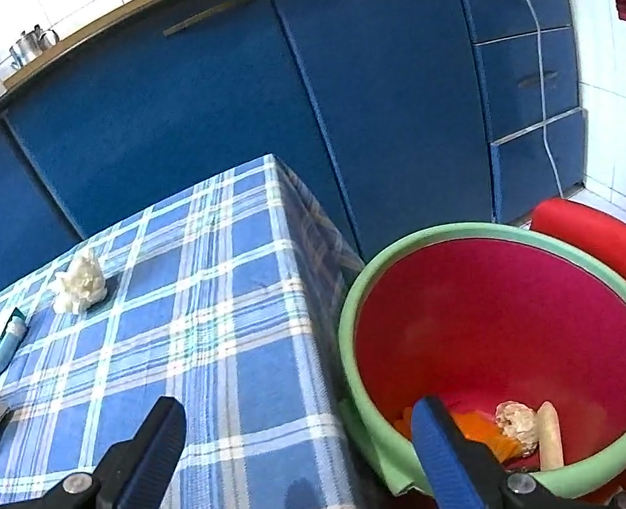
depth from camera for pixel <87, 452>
The camera is 8.1 in from pixel <87, 452>.

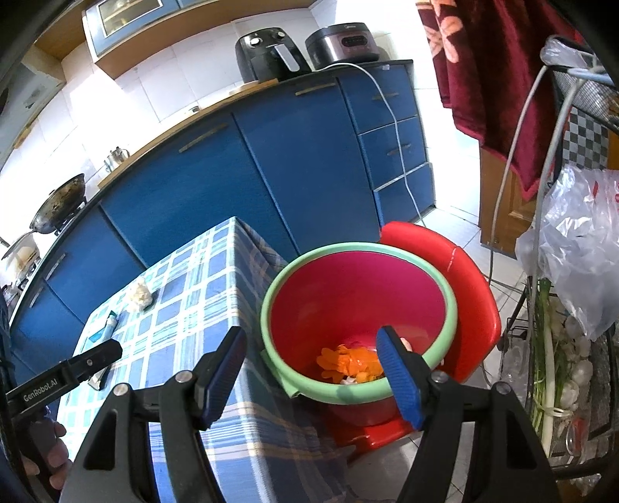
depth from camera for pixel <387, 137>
The camera is 32.1 in from pixel <387, 137>.

